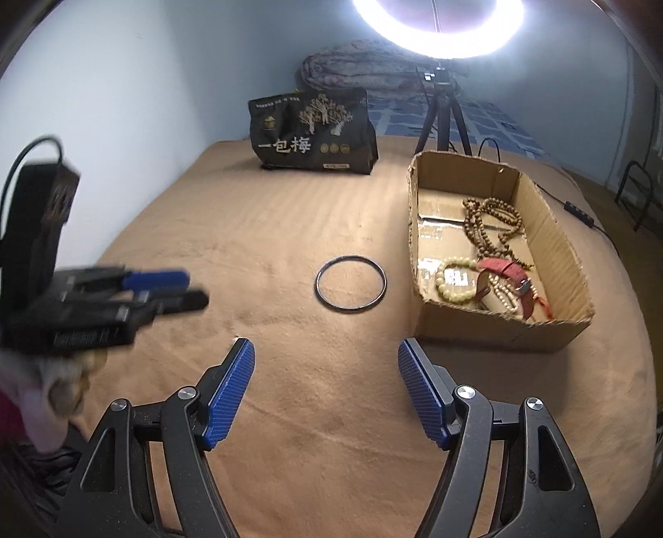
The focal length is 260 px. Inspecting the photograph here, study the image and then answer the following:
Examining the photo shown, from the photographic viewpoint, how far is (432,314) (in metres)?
0.161

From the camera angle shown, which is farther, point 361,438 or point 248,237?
point 248,237

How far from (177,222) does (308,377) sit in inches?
14.42

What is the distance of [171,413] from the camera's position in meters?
0.060

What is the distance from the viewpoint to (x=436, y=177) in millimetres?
326

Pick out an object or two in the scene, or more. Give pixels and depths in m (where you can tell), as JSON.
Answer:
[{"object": "pale bead bracelet", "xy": [453, 282]}, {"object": "tripod", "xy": [441, 120], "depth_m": 0.314}, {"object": "black printed bag", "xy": [313, 132], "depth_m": 0.393}, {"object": "bright ring light", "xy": [435, 25]}, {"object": "red strap", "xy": [507, 269], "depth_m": 0.159}, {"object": "cardboard box", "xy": [555, 231]}]

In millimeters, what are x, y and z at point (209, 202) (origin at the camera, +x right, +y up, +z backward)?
(-215, 134, -419)

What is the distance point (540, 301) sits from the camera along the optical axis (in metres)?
0.190

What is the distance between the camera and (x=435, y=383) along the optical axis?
3.12 inches

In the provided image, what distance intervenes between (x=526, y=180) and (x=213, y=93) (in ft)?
2.626

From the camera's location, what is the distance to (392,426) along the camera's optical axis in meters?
0.160

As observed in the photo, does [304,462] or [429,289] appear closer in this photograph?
[304,462]

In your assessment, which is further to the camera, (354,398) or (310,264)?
(310,264)

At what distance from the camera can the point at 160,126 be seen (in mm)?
449

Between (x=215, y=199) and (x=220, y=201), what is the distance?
18 mm

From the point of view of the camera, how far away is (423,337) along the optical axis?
0.203 metres

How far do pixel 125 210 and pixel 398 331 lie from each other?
0.590 m

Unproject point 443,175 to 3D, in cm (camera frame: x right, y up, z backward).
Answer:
(16.9, 14.4, -32.1)
